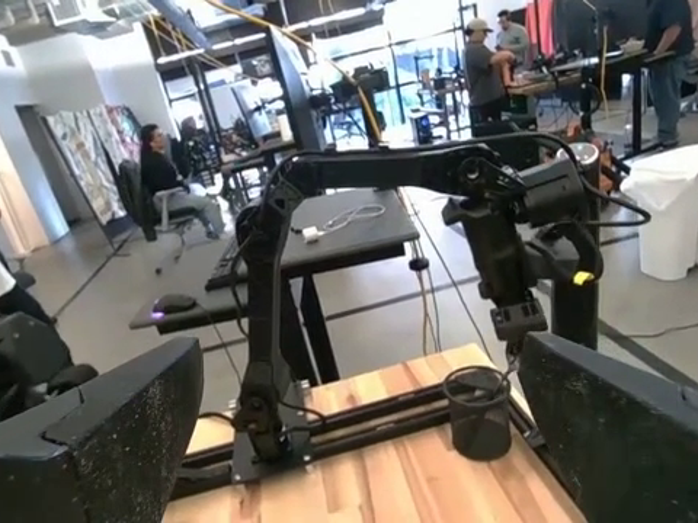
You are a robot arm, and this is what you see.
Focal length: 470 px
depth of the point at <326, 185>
approx. 1.8 feet

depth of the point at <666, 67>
approx. 14.2 feet

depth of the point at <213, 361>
approx. 9.0 feet

